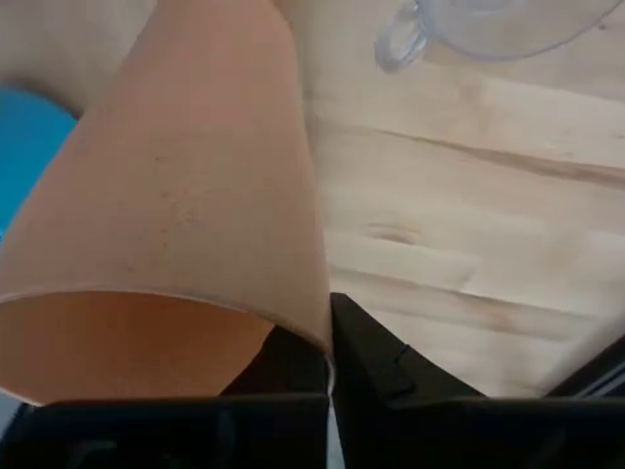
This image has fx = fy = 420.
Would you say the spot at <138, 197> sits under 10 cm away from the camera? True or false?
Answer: True
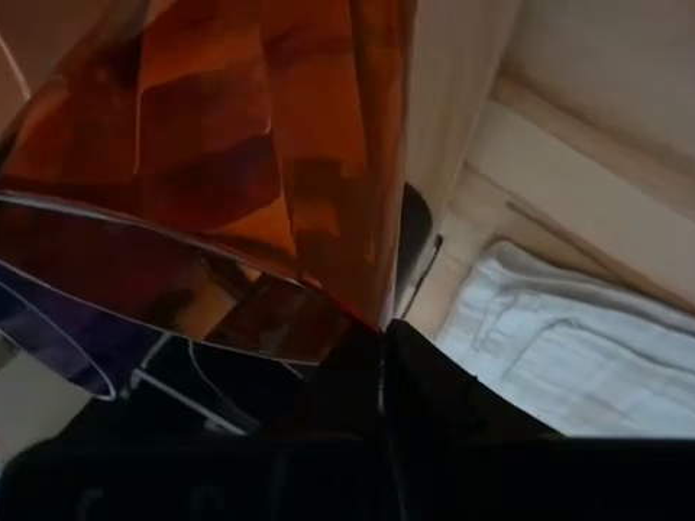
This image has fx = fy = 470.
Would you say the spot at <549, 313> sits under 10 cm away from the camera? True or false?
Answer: False
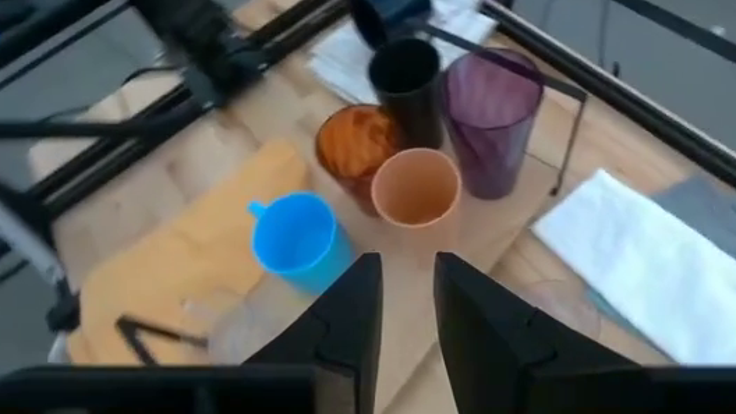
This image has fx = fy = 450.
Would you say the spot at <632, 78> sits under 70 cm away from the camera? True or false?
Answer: False
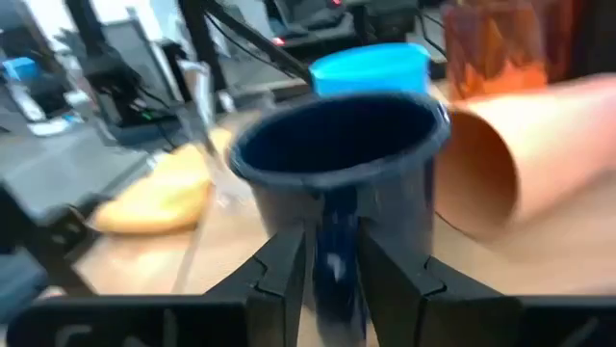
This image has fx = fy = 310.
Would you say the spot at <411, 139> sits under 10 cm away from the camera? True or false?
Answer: False
